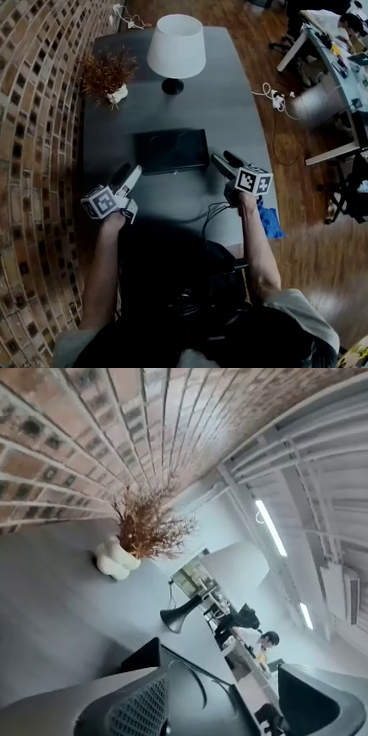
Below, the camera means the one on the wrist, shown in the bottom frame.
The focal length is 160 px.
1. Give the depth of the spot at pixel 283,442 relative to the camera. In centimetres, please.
152.4 centimetres
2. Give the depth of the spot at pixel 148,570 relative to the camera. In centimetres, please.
73.8 centimetres
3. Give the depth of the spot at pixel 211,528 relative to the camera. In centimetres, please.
368.8 centimetres
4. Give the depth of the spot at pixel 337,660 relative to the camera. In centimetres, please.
214.8 centimetres
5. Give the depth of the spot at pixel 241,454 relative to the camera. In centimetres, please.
250.9 centimetres
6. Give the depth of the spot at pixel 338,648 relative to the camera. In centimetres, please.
233.1 centimetres
